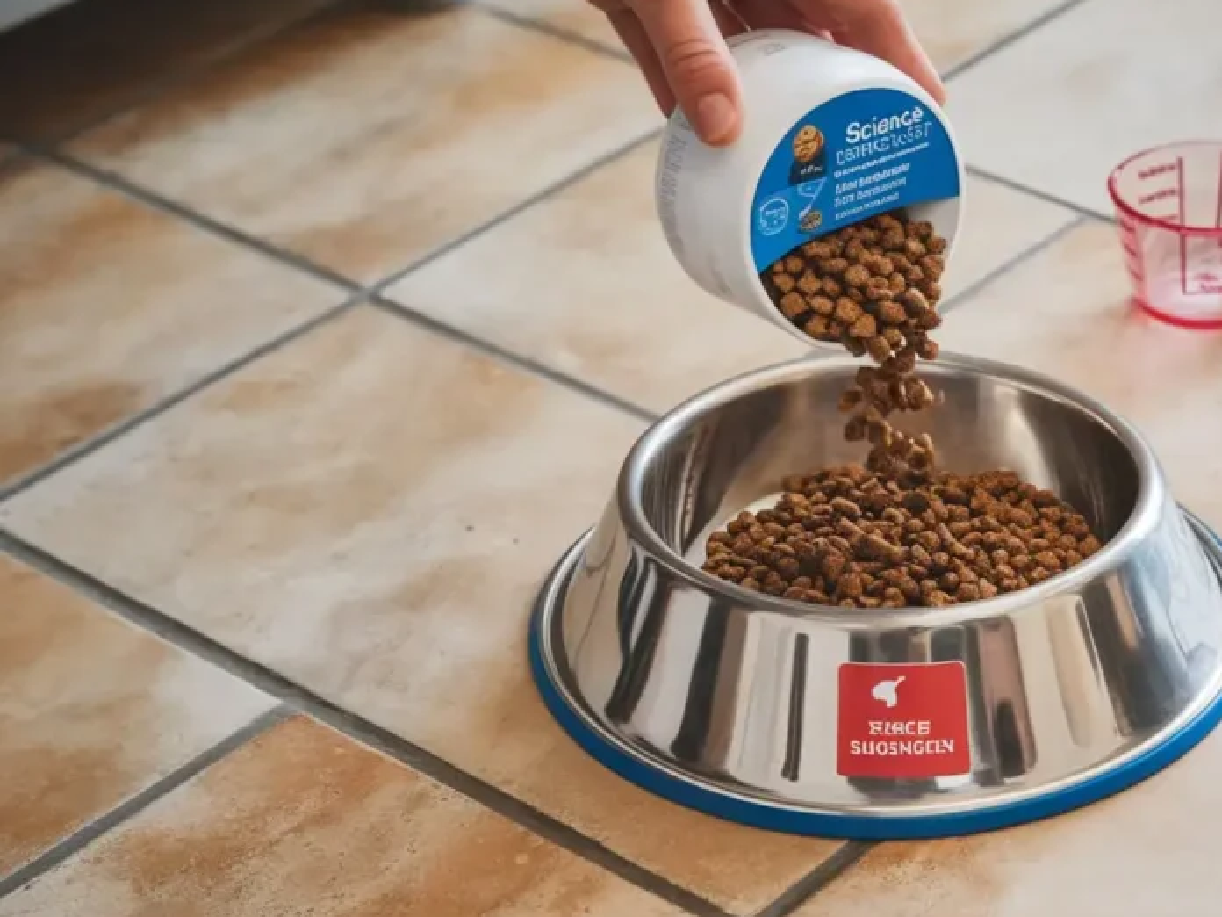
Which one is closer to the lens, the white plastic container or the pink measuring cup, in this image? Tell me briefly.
The white plastic container is the nearer one.
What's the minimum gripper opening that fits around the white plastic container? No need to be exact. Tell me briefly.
I'd put it at 0.1 m.
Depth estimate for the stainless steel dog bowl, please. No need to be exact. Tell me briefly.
Approximately 1.2 m.
